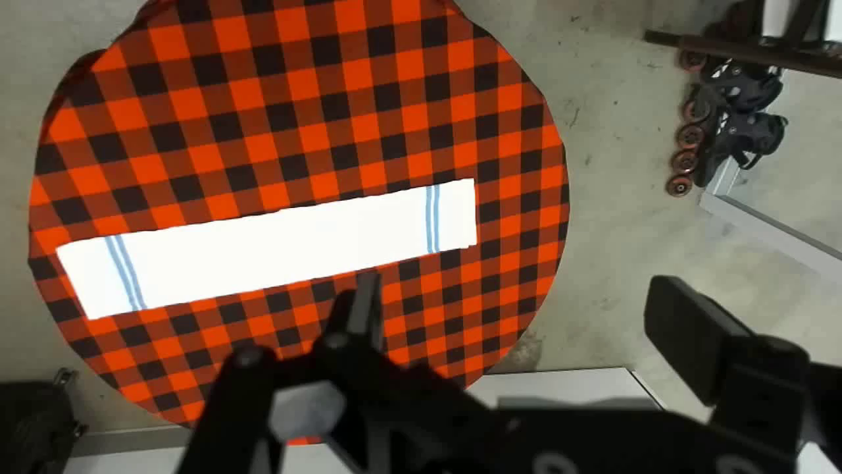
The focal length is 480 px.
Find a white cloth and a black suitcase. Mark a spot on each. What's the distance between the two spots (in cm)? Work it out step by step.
White cloth: at (139, 270), depth: about 76.5 cm
Black suitcase: at (42, 430), depth: about 150.3 cm
Difference across the image: about 91.2 cm
Depth difference = 150.3 - 76.5 = 73.8 cm
Total distance = sqrt(difference across the image^2 + depth difference^2) = sqrt(91.2^2 + 73.8^2) = 117.3 cm
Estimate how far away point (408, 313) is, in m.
0.94
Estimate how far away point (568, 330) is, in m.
2.16
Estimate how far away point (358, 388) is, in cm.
10.1
